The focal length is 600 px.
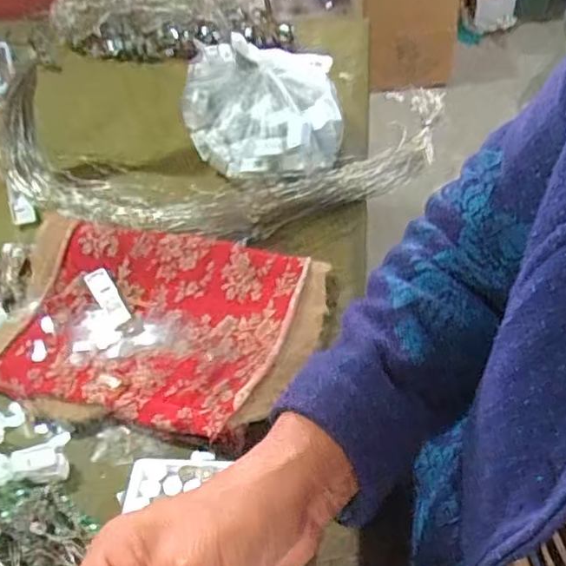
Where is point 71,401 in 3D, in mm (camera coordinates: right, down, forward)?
(-151, 88, 444)

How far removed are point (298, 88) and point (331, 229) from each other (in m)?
0.135

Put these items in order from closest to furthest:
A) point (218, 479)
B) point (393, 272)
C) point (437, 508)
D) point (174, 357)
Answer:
point (218, 479)
point (393, 272)
point (437, 508)
point (174, 357)

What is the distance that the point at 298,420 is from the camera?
0.269m

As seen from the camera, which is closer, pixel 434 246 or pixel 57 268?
pixel 434 246

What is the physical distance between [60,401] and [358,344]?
25.5cm

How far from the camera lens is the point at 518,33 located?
1.996 metres

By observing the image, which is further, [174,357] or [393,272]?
[174,357]

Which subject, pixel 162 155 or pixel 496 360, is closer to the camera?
pixel 496 360

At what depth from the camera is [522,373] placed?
23.8 cm

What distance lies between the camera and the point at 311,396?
0.902 feet

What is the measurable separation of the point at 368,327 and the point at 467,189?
0.101m

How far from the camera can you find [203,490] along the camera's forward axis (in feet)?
0.822

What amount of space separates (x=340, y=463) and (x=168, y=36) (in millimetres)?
625

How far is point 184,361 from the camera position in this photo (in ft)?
1.504

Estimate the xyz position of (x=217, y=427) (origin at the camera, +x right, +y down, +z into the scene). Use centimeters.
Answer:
(-4.5, 10.1, 41.1)

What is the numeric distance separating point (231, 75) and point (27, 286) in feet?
0.815

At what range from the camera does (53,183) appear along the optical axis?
1.896 ft

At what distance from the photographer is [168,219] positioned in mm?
525

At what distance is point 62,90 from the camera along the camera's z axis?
0.695 metres

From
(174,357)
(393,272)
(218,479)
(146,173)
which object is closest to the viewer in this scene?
(218,479)

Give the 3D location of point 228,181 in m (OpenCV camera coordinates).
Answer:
(-0.047, -0.088, 0.583)

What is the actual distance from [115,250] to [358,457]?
312 mm
